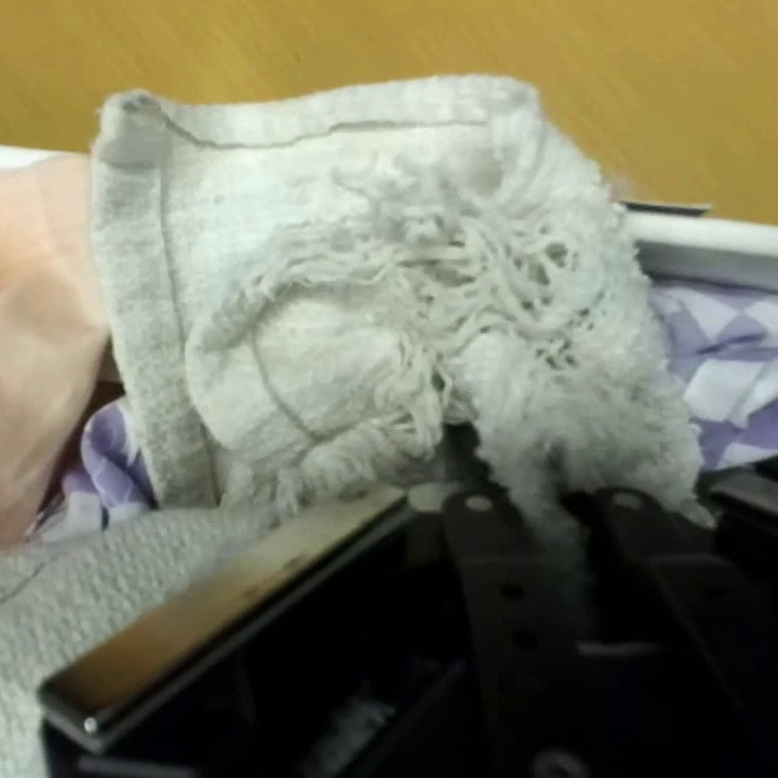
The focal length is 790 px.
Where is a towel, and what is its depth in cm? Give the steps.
Pixel: (335, 215)
Opposite edges: (113, 334), (651, 308)
Apparent size = √((651 − 113)² + (334 − 308)²) = 539 px
Physical size ≈ 10.6 cm
Distance = focal length × physical size / apparent size = 790 × 10.6 / 539 = 15.5 cm
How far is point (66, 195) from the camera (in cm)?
17.8
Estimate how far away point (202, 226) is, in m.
0.158
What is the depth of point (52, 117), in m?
0.354
